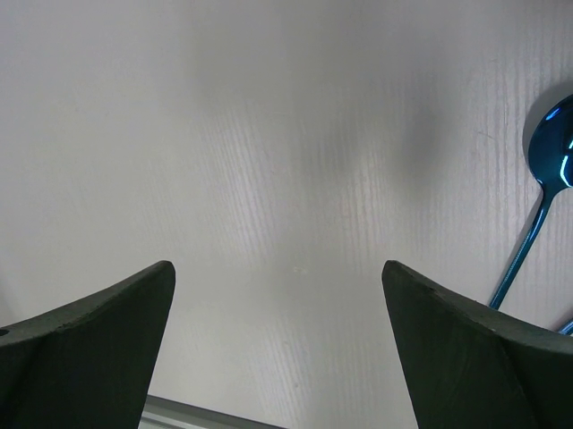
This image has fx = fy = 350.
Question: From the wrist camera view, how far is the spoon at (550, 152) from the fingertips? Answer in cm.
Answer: Roughly 14.4cm

